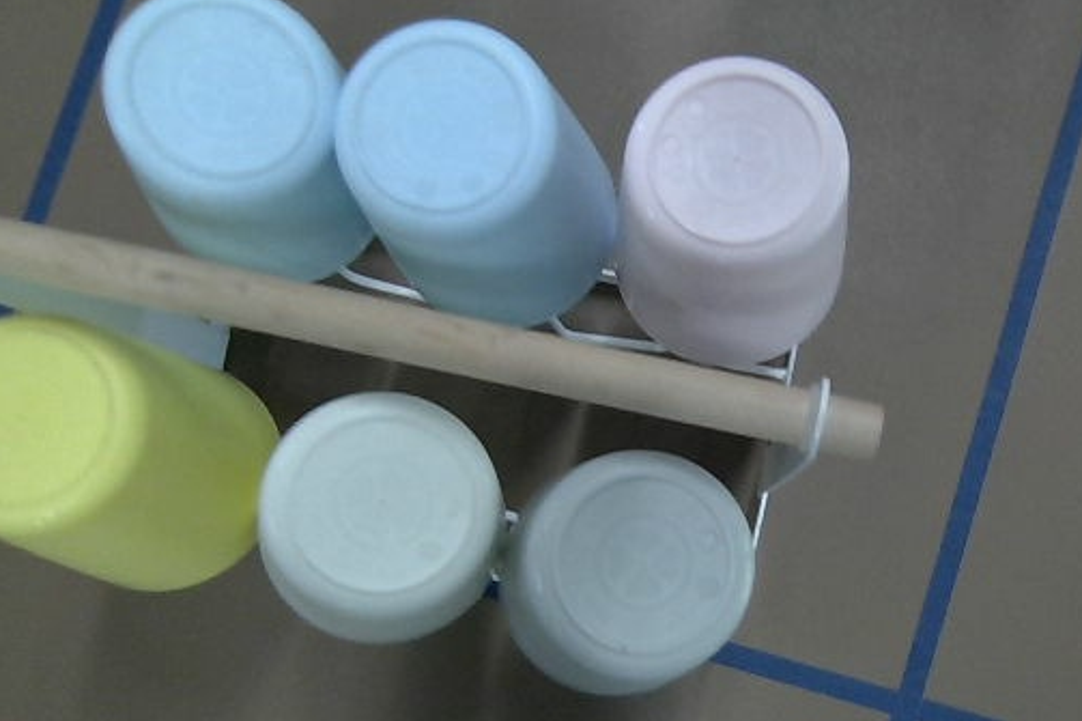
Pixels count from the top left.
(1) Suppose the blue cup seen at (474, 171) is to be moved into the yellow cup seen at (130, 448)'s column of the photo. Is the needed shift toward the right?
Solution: no
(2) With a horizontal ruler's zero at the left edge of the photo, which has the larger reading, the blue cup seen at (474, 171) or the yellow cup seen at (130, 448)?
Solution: the blue cup
